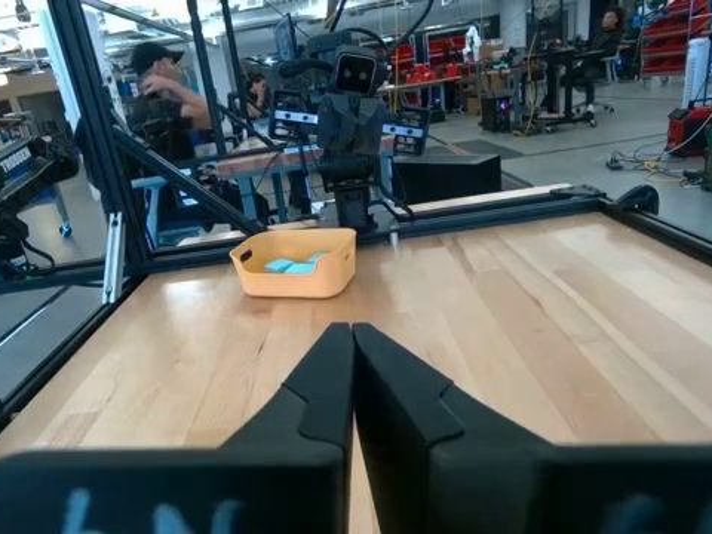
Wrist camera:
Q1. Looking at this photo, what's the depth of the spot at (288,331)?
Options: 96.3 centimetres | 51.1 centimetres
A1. 51.1 centimetres

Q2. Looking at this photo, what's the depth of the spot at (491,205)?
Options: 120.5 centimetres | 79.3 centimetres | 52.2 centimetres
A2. 79.3 centimetres

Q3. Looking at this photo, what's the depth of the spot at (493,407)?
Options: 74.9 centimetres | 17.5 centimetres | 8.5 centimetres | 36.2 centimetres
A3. 36.2 centimetres

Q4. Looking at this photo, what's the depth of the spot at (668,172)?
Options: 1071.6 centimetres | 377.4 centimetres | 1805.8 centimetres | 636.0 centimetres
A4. 377.4 centimetres

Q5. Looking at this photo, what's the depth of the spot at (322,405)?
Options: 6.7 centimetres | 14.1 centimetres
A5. 6.7 centimetres

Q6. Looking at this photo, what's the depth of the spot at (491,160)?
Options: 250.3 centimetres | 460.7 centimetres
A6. 250.3 centimetres

